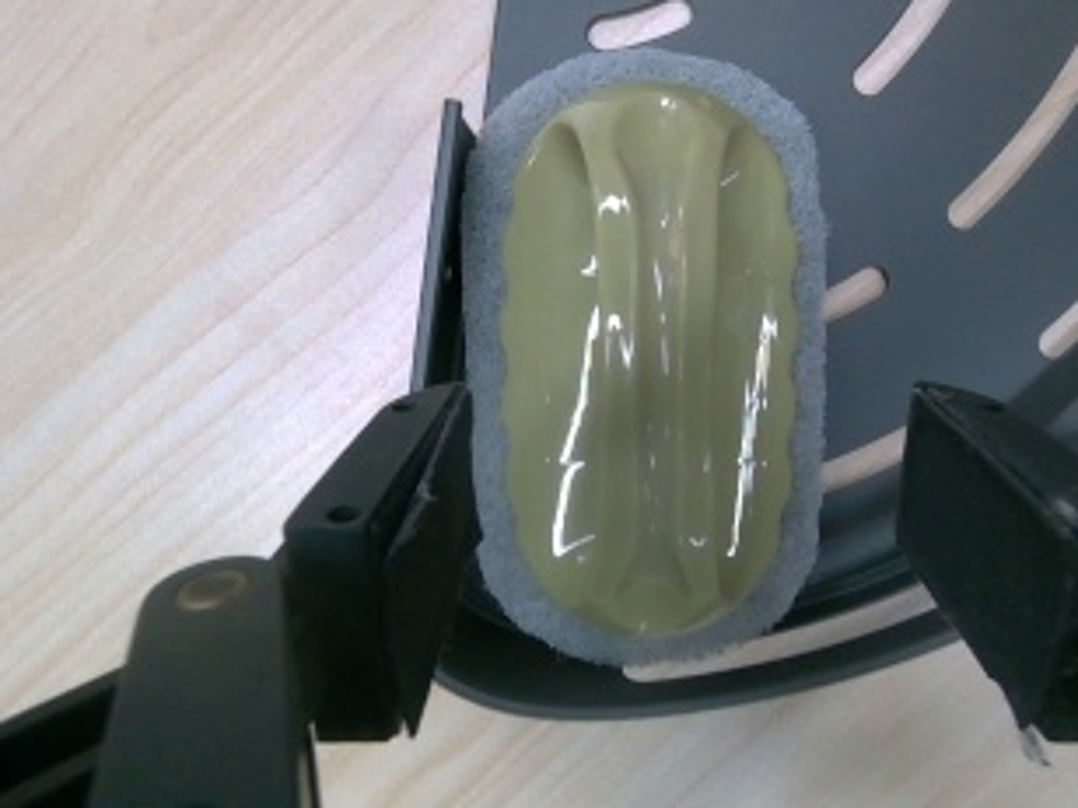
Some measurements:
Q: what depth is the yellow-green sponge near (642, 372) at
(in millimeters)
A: 150 mm
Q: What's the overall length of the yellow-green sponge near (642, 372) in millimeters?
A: 135 mm
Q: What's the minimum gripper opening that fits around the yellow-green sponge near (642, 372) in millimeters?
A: 79 mm
